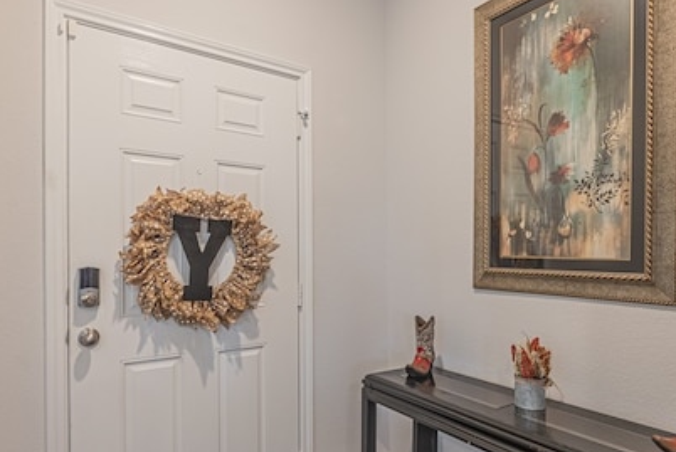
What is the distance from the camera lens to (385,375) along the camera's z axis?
1980 mm

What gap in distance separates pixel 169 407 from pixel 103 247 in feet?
2.31

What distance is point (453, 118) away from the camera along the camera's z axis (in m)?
2.12

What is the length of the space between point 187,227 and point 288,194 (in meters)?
0.51

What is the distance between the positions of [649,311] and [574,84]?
828 mm

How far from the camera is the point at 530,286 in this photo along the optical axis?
172 centimetres

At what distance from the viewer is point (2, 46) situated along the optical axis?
164 cm

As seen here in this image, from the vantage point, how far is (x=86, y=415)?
5.53ft

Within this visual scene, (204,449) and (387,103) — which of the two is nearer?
(204,449)

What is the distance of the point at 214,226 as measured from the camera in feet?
6.41

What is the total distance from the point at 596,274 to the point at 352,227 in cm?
121

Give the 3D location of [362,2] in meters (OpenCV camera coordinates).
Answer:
(0.14, -1.18, 2.51)

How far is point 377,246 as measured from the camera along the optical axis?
8.10 feet

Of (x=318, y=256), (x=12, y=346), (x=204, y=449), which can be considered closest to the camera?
(x=12, y=346)

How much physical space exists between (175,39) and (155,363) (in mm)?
1341

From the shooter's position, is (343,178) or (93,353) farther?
(343,178)

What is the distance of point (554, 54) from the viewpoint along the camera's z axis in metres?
1.70

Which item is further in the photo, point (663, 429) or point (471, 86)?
point (471, 86)

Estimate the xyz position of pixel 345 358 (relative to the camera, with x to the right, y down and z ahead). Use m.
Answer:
(0.04, 0.70, 2.31)

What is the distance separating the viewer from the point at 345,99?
2.41 m

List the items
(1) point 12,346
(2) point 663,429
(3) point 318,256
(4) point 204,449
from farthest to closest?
1. (3) point 318,256
2. (4) point 204,449
3. (1) point 12,346
4. (2) point 663,429

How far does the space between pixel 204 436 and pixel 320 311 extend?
77 cm

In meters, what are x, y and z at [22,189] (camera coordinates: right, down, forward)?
(-1.10, -0.12, 1.64)
